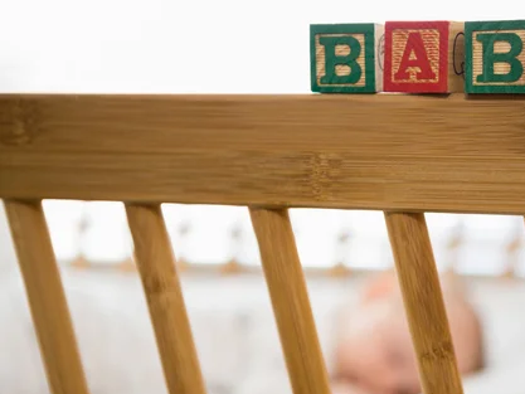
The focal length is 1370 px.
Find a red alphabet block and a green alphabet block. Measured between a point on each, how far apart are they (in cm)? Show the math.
Red alphabet block: pixel (424, 57), depth ≈ 76.0 cm
Green alphabet block: pixel (345, 58), depth ≈ 77.5 cm
Difference across the image ≈ 4.4 cm
Depth difference = 77.5 - 76.0 = 1.5 cm
Distance = sqrt(difference across the image^2 + depth difference^2) = sqrt(4.4^2 + 1.5^2) = 4.6 cm
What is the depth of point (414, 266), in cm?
78.3
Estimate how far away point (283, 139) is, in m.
0.793
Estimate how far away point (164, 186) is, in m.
0.822
